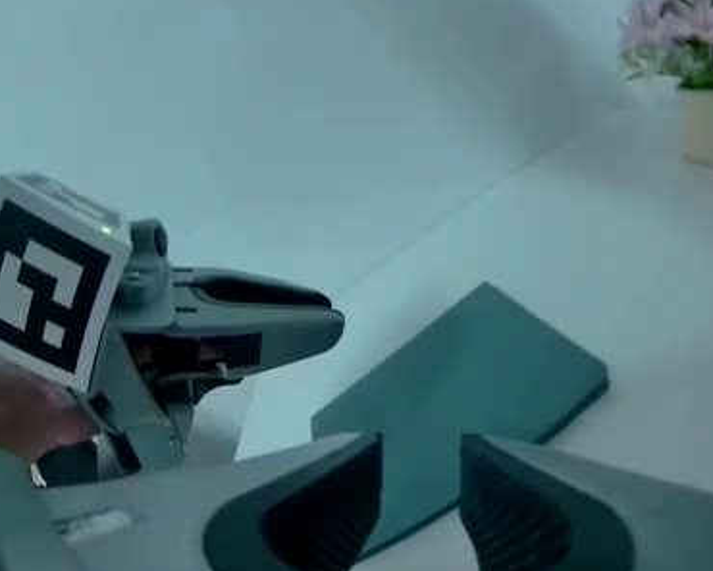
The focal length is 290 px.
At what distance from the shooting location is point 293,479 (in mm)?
69

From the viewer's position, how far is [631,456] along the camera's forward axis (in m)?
0.092

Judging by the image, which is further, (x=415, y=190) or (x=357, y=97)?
(x=415, y=190)

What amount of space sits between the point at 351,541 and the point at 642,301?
0.219 metres

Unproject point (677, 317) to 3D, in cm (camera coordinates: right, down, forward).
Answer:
(19.5, 2.1, 11.2)

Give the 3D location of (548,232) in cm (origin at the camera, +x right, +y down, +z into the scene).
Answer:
(20.1, -5.8, 26.2)

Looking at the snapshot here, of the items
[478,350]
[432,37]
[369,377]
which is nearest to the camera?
[478,350]

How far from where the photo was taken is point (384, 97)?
393 millimetres

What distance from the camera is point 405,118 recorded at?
405 millimetres

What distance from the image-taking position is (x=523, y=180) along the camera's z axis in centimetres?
38.6

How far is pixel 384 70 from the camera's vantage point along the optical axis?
1.234 feet

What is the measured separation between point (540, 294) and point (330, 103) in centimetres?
39.2

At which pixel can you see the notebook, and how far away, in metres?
[475,371], 0.202 metres

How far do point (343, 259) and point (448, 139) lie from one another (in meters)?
0.263

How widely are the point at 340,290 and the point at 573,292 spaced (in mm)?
391

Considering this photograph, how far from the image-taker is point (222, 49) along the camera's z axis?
36.6cm

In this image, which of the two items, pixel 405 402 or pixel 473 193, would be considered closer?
pixel 405 402

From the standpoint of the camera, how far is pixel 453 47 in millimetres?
353
